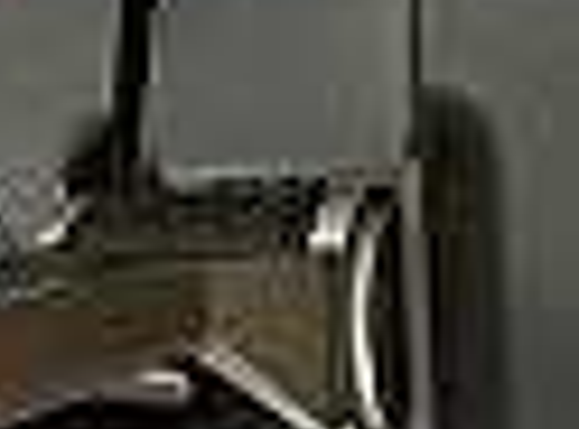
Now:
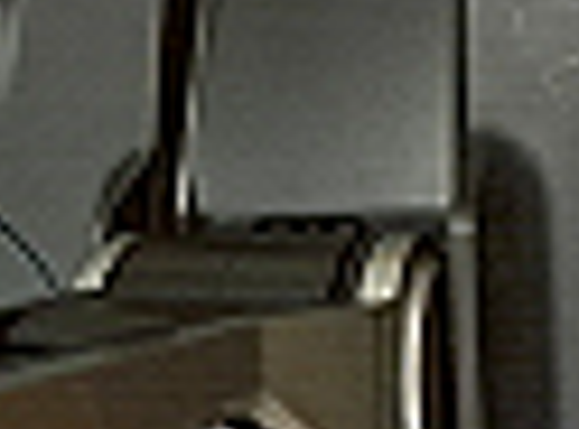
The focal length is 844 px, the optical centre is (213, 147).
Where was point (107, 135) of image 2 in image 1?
[70, 97]
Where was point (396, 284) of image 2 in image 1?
[349, 229]
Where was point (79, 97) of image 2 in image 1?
[41, 60]
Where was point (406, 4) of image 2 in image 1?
out of view
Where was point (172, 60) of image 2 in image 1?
[133, 22]
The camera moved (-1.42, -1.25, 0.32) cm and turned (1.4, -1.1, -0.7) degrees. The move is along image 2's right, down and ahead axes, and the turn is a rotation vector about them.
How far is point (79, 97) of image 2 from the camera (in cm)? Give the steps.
Match in image 1: (41, 60)
Lens distortion: small
With the camera's turn undone = (41, 60) rotated by (-1.4, 1.1, 0.7) degrees = (59, 79)
Parallax in x = 59 - 79 = -20 px
Pixels from centre = 59 - 213 = -154 px
Depth = (focal length * move right - pixels from centre * move ahead) / parallax = (844 * (-1.42) - (-154) * 0.32) / (-20) = (-1198.48 - (-49.28)) / (-20) = -1149.2 / (-20) = 57.5 cm
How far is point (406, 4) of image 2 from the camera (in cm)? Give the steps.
Match in image 1: out of view, so can't triangulate
Depth by eye ≈ 50.6 cm
